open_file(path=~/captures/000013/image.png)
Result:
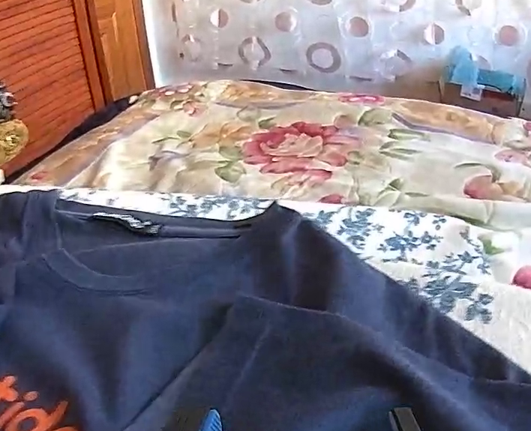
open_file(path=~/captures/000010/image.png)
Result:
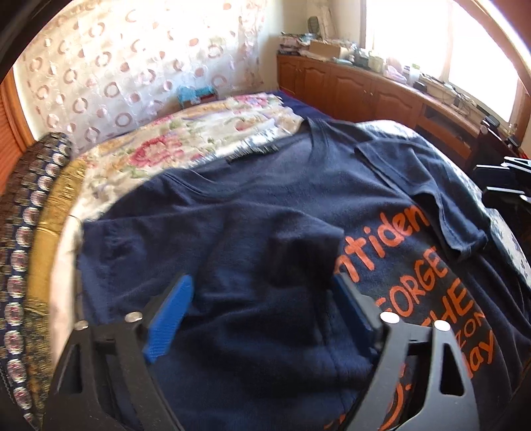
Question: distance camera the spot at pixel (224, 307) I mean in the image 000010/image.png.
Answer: It's about 10.8cm away.

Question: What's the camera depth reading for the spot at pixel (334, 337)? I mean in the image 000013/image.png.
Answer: Roughly 19.6cm from the viewpoint.

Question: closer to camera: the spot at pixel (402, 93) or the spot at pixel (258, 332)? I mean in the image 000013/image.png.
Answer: The spot at pixel (258, 332) is nearer the lens.

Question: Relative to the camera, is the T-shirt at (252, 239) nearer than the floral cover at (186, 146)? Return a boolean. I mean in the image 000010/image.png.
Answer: true

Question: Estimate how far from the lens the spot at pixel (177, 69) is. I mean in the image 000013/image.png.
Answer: It's roughly 221.5cm from the lens.

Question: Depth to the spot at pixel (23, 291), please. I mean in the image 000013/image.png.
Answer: It's about 25.9cm away.

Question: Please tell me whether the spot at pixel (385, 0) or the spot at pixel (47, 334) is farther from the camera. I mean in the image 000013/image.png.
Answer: I'd go with the spot at pixel (385, 0).

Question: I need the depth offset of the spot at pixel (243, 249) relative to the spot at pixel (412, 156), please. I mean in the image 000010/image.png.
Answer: My estimate is -6.0cm.

